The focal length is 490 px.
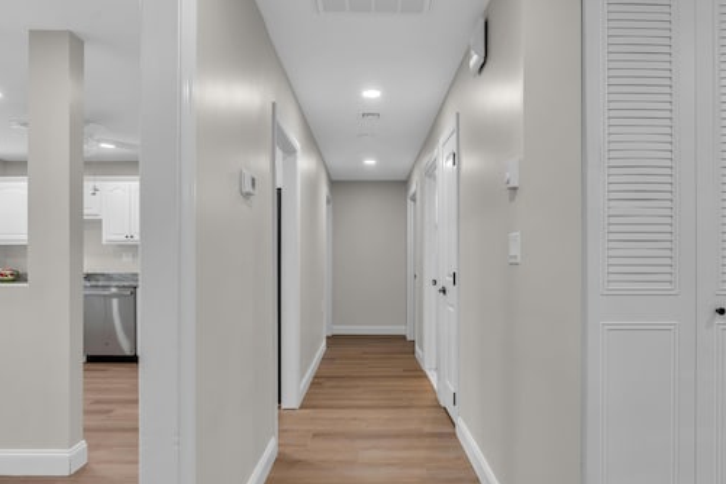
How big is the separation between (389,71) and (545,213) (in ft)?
6.38

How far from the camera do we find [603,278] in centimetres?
192

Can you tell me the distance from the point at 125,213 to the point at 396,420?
4436mm

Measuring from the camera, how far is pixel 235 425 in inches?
82.4

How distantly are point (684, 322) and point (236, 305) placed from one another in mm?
1838

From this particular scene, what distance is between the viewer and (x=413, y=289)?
712 cm

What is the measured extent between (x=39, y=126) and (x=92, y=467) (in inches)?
77.1

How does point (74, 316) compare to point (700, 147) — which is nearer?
point (700, 147)

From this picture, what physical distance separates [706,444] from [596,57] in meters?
1.58

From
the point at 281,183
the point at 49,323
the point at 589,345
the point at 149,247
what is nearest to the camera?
the point at 149,247

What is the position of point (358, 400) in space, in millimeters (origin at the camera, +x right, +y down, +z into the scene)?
(-37, 1344, 4102)

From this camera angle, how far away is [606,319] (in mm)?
1908

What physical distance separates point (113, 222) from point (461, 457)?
5.17 m

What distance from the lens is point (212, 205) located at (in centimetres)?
183

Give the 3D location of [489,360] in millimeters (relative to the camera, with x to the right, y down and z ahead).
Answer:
(640, 601, 2465)

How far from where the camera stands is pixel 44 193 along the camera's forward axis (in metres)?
2.78

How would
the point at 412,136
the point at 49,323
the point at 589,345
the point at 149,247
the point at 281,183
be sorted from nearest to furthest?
the point at 149,247 < the point at 589,345 < the point at 49,323 < the point at 281,183 < the point at 412,136

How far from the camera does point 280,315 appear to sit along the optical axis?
3.92m

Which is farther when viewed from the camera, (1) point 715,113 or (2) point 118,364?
(2) point 118,364

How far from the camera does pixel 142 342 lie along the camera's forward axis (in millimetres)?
1514

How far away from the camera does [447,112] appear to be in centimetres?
388

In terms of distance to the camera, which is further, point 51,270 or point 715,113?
point 51,270

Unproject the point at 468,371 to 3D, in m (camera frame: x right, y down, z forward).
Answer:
(0.65, 0.80, 2.98)
